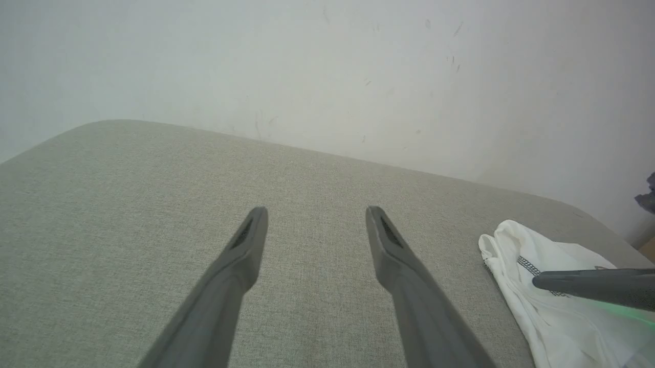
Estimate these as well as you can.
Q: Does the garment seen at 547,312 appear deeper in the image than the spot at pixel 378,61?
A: nope
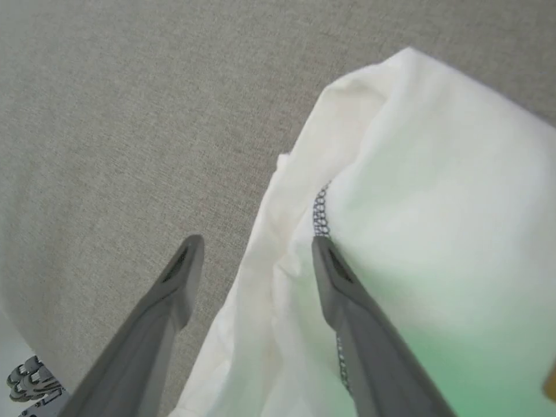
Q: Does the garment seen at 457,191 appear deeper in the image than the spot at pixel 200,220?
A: nope
